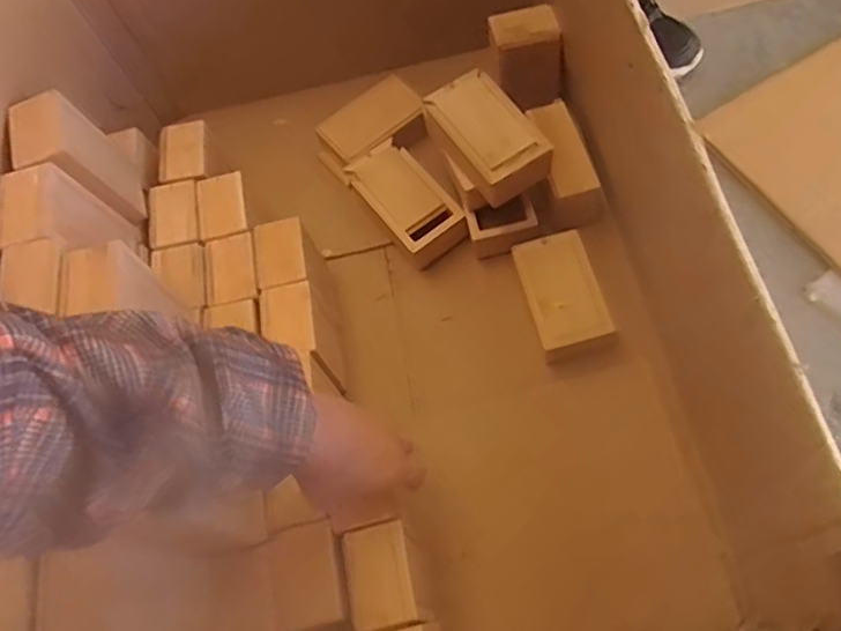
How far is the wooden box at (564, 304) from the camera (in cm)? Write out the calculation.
Opposite edges: (543, 237), (582, 350)
Physical size ≈ 12.6 cm
Size in the image = √((582 − 543)² + (350 − 237)²) = 120 px
Focal length ≈ 700 px
Distance from the camera = focal length × physical size / size in the image = 700 × 12.6 / 120 = 73.5 cm
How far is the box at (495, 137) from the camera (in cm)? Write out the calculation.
Opposite edges: (444, 85), (530, 187)
Physical size ≈ 13.8 cm
Size in the image = √((530 − 444)² + (187 − 85)²) = 133 px
Distance from the camera = focal length × physical size / size in the image = 700 × 13.8 / 133 = 72.6 cm
